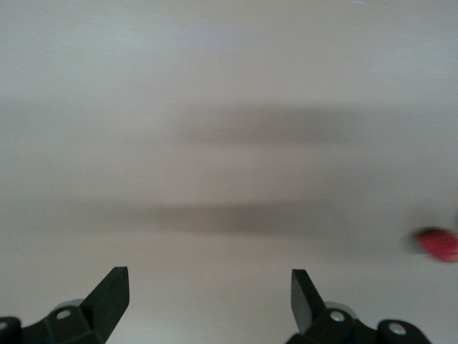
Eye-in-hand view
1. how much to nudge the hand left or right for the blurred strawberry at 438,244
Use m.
Around 0.204 m right.
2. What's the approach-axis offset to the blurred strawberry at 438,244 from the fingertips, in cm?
Something like 8.7 cm.
